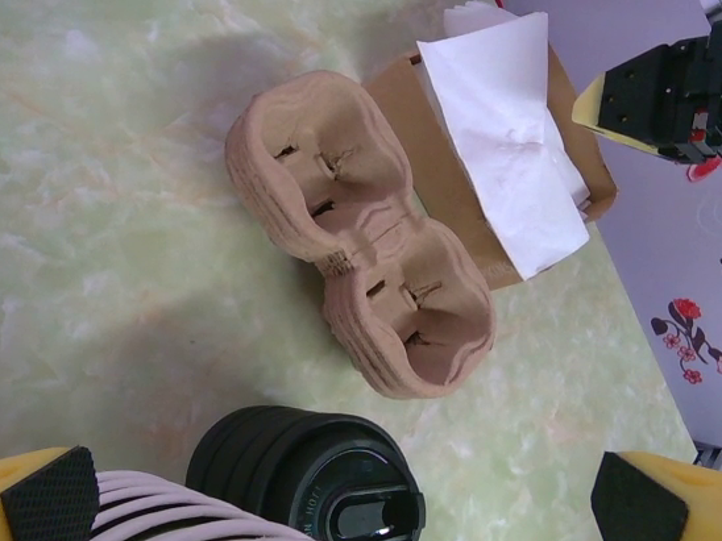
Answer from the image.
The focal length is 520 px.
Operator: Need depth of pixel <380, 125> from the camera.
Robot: From the lens, pixel <380, 125> is about 13.4 in away.
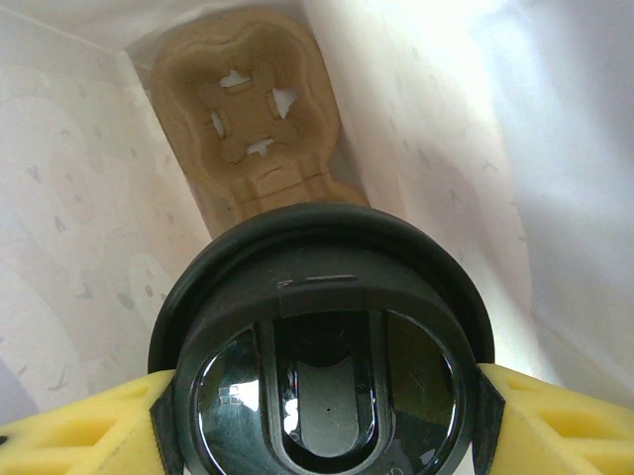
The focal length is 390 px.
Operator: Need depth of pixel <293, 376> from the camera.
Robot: From the lens, pixel <293, 376> is about 3.2 in away.
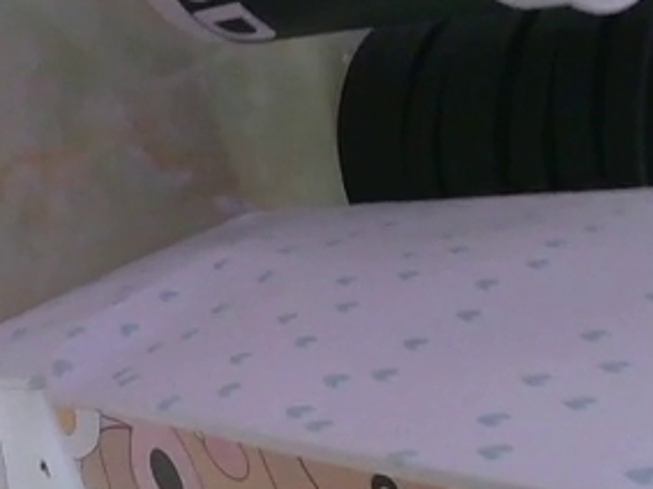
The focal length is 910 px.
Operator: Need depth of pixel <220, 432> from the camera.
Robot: From the lens, pixel <220, 432> is about 4.9 in away.
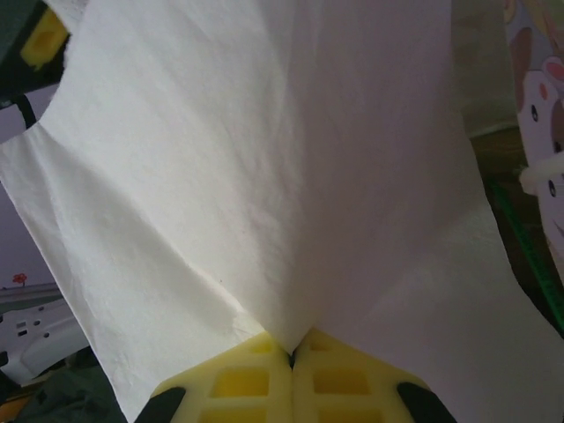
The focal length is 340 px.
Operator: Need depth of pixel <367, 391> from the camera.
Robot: From the lens, pixel <367, 391> is about 2.6 in away.
